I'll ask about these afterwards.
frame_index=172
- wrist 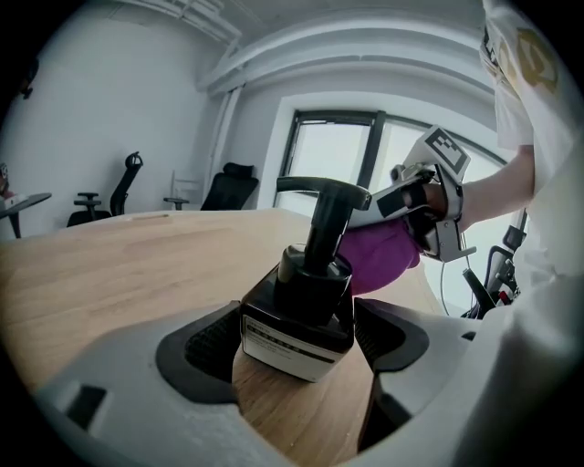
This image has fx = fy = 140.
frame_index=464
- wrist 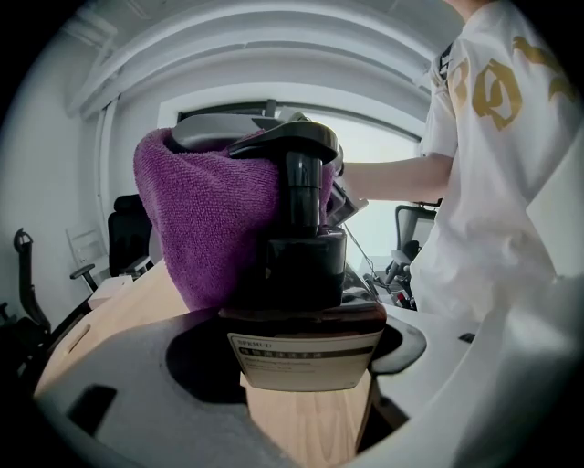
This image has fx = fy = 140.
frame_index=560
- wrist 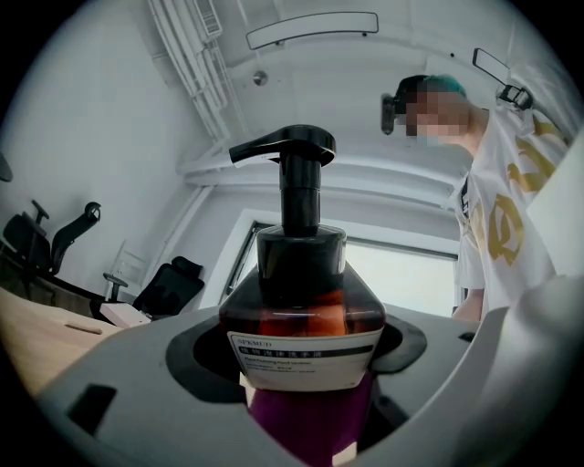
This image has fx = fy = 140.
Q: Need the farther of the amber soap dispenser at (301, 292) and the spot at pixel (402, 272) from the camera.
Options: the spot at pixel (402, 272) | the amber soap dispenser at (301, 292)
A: the spot at pixel (402, 272)
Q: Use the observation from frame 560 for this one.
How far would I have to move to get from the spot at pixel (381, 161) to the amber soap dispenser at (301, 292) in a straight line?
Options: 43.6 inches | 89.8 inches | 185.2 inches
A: 43.6 inches
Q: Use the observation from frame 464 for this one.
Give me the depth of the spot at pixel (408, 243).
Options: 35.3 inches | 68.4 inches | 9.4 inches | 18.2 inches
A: 35.3 inches
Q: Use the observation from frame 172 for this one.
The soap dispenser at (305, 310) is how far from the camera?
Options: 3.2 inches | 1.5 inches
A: 3.2 inches
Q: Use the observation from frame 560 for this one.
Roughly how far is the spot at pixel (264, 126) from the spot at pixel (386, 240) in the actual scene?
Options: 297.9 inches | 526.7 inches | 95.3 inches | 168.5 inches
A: 95.3 inches
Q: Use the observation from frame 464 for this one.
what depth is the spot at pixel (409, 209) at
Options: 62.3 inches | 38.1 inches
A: 38.1 inches
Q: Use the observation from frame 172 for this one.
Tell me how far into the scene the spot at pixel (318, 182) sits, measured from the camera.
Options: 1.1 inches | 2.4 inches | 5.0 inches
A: 2.4 inches
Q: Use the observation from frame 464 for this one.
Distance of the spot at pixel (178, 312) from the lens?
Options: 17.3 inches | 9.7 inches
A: 9.7 inches
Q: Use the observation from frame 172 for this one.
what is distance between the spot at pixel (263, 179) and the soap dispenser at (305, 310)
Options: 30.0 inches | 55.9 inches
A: 55.9 inches
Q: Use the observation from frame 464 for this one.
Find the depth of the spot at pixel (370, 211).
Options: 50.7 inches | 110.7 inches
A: 50.7 inches
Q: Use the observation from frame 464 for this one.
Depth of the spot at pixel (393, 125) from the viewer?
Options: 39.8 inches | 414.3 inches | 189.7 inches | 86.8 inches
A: 39.8 inches
